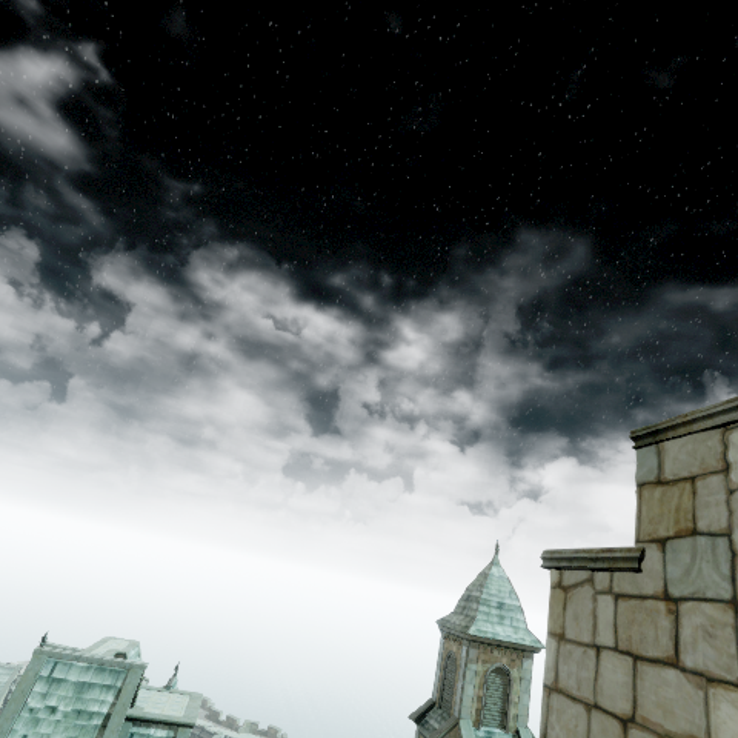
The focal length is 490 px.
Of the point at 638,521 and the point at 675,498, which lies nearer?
the point at 675,498

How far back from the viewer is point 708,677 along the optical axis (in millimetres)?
2333

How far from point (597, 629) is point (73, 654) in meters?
32.7

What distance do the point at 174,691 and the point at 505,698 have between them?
2170 cm

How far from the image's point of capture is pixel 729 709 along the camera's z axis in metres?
2.18

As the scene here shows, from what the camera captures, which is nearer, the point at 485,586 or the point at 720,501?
the point at 720,501

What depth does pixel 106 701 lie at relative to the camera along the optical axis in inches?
1041

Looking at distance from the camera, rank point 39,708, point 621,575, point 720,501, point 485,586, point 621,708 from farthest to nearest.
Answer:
point 485,586 → point 39,708 → point 621,575 → point 621,708 → point 720,501

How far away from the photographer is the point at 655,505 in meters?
3.03

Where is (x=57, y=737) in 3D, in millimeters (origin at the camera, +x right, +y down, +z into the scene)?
(-15178, 18308, 25006)

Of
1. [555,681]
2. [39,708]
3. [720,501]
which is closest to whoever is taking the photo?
[720,501]

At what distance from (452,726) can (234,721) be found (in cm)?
5902

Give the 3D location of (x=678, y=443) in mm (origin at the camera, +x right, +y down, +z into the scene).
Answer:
(2016, 494, 2995)

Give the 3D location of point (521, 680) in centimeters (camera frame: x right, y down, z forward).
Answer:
(1031, 2083, 3106)

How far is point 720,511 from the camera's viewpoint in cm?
256

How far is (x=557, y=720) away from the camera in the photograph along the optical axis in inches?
130

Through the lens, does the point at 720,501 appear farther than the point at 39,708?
No

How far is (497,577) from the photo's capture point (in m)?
34.6

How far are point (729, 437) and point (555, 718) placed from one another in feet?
7.68

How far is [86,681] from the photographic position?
87.9 ft

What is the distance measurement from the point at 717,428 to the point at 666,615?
1.15 m

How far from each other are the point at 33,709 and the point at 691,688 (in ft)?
109

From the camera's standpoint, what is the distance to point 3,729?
2460 cm
